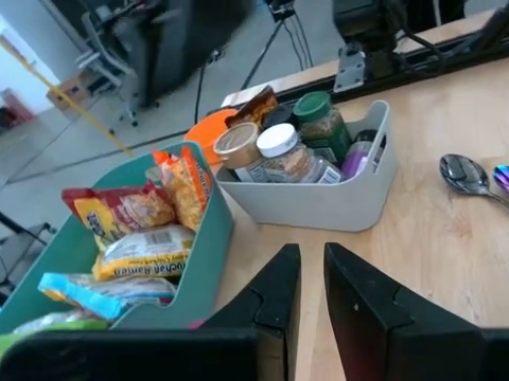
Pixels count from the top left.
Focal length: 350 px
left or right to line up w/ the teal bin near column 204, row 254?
left
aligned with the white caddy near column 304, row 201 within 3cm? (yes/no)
no
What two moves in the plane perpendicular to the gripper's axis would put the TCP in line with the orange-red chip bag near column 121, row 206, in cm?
18.9cm to the left and 9.2cm down
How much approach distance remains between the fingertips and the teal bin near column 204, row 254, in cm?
23.0cm
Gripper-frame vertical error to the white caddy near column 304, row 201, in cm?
7.4cm down
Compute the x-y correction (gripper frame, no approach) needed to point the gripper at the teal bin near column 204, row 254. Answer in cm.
8.9cm to the left and 13.2cm down
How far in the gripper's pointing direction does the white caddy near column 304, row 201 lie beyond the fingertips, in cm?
24.0cm
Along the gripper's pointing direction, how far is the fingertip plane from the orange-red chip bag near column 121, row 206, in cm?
26.7cm
